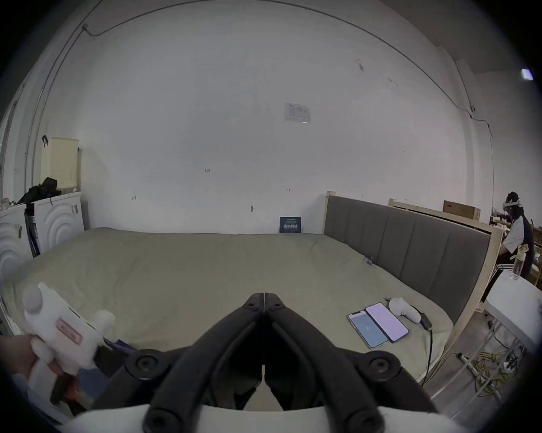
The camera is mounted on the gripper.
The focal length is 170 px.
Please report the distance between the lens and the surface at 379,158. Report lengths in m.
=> 1.39
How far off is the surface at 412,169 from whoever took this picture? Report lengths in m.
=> 1.50
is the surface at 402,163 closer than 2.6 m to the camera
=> yes
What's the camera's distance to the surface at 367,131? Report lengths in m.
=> 1.32
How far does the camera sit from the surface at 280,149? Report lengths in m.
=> 1.22
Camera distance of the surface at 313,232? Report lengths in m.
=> 1.40
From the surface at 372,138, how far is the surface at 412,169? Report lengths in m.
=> 0.73
